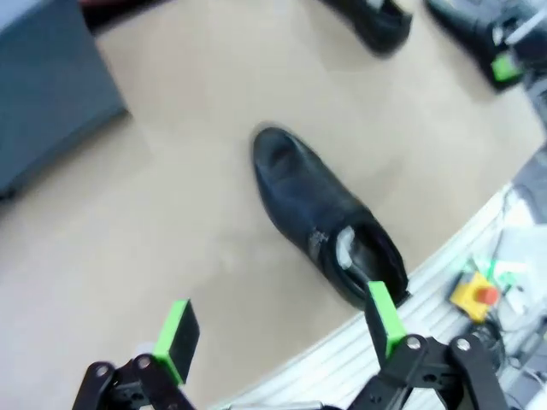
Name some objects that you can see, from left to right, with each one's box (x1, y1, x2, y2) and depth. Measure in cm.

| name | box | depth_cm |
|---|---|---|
| dark gray box | [0, 0, 125, 196] | 30.5 |
| black leather shoe | [252, 127, 408, 309] | 34.3 |
| black leather shoe | [323, 0, 412, 55] | 39.6 |
| black leather shoe | [426, 0, 521, 91] | 41.9 |

